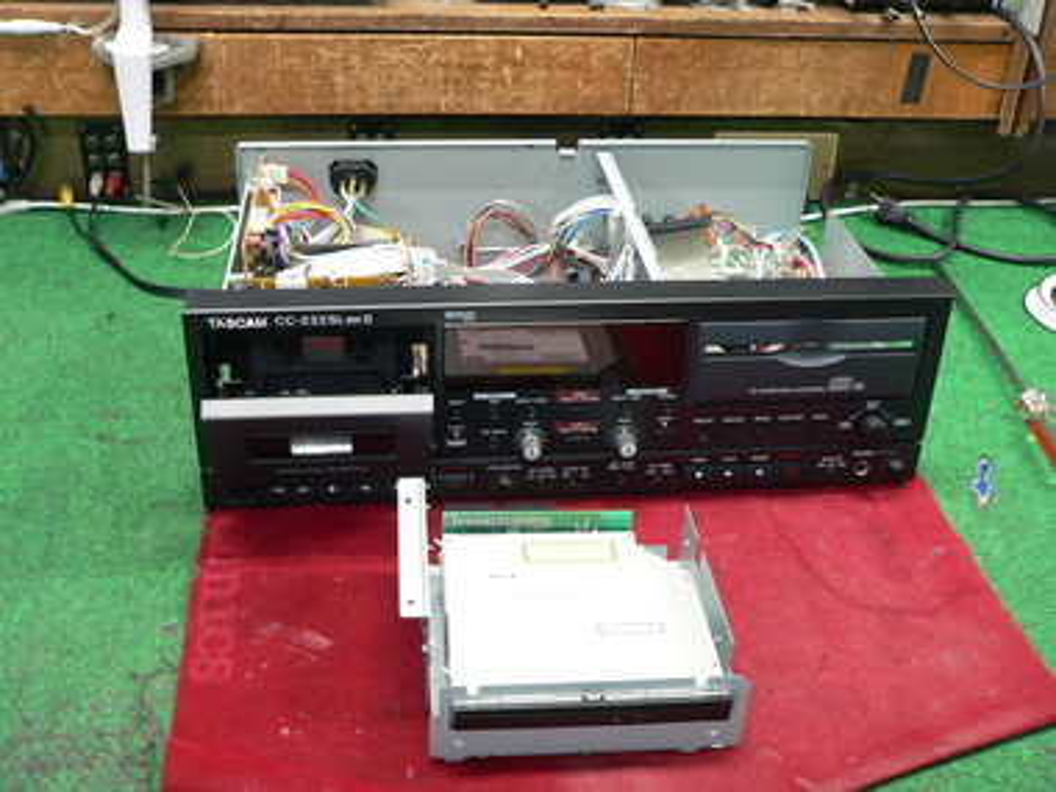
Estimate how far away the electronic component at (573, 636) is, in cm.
64.2
